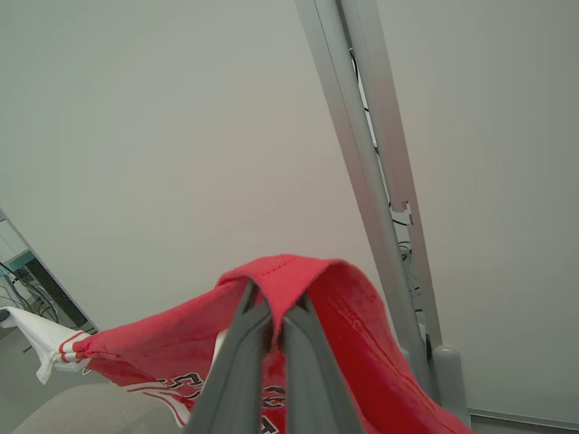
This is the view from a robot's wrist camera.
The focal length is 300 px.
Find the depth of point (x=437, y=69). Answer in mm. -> 304 millimeters or so.
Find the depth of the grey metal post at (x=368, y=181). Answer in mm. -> 371 millimeters or so.
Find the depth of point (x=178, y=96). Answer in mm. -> 425 millimeters or so.
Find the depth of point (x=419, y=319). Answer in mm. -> 407 millimeters or so.
